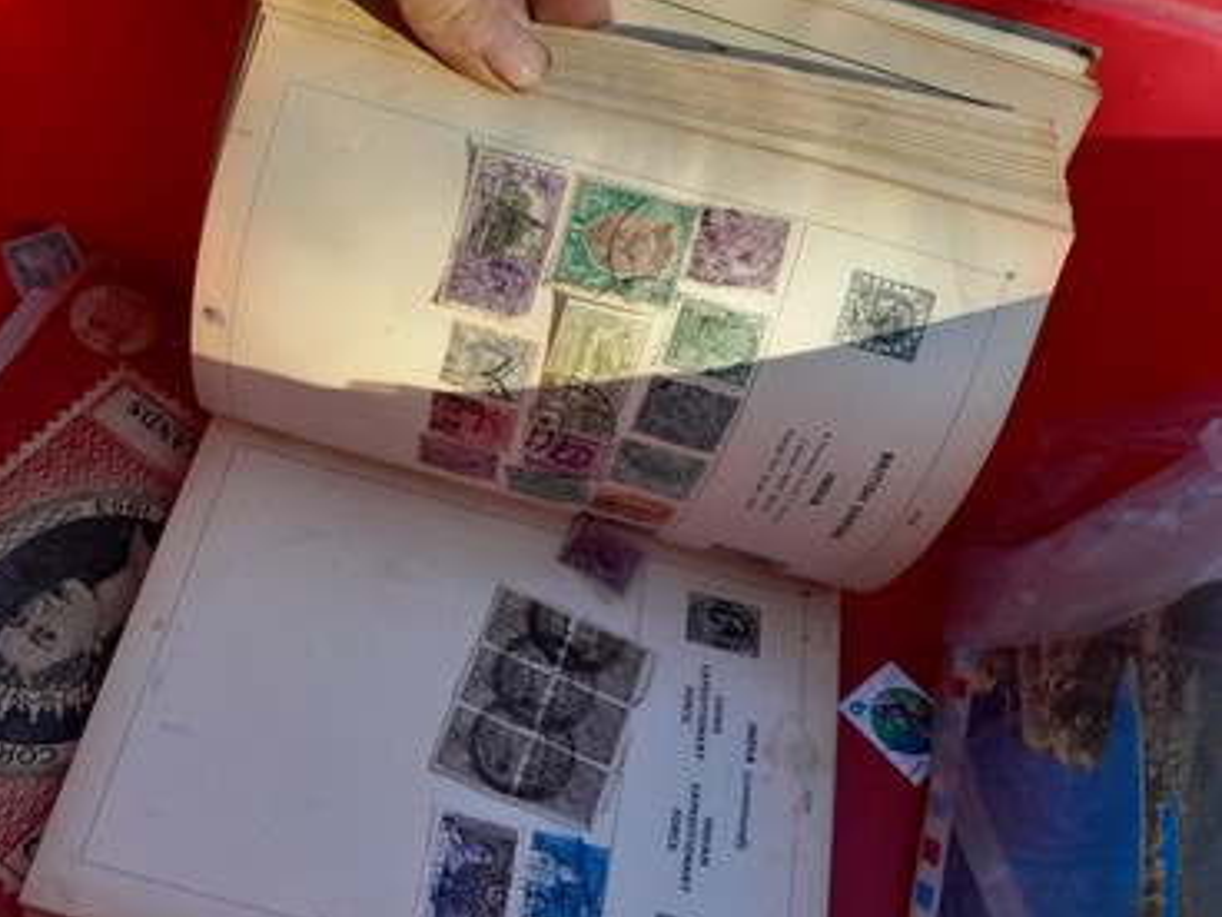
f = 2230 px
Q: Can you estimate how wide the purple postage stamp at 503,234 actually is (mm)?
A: Around 24 millimetres, I'd say.
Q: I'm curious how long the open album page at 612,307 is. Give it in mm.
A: Maybe 219 millimetres.
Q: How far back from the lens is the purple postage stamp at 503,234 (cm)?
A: Approximately 58.8 centimetres.
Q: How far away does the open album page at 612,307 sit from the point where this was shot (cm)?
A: About 59.4 centimetres.
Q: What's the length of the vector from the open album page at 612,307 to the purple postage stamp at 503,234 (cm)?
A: Straight line: 3.6 centimetres.
